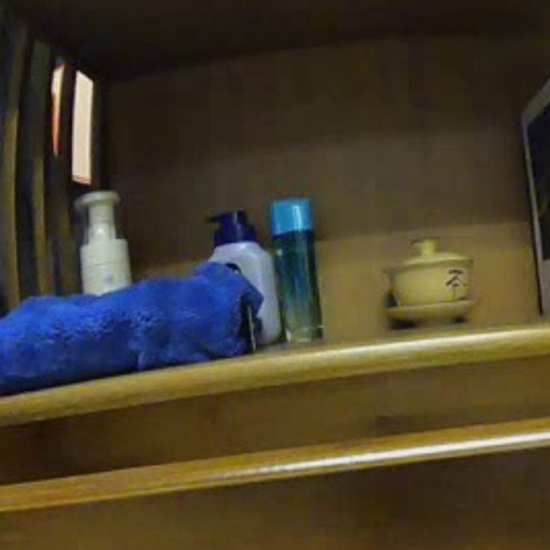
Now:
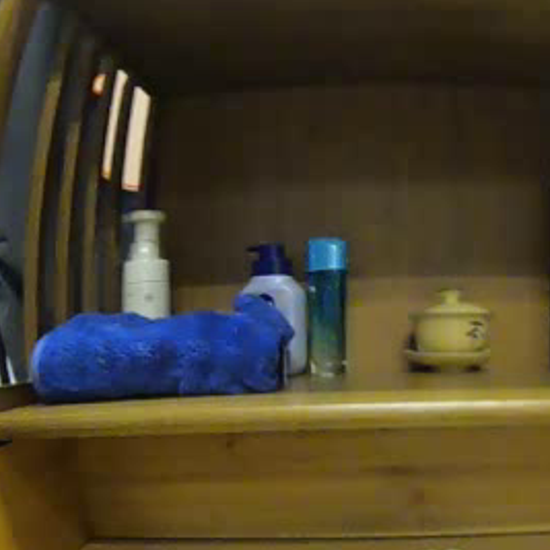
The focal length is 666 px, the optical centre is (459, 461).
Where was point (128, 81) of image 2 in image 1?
[67, 66]
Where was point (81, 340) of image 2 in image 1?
[30, 323]
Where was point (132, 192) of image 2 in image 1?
[84, 180]
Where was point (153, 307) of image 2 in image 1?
[111, 288]
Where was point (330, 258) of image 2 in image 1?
[294, 219]
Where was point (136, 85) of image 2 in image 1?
[77, 70]
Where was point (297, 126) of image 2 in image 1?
[248, 94]
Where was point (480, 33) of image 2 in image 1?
out of view
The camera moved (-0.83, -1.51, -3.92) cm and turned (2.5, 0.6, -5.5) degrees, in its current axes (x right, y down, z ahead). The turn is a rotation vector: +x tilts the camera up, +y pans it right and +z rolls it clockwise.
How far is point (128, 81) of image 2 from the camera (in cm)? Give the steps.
In image 1: (67, 66)
Lens distortion: too large to triangulate
Depth: about 48.6 cm
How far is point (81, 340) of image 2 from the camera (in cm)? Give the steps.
In image 1: (30, 323)
Lens distortion: too large to triangulate
Depth: about 38.9 cm
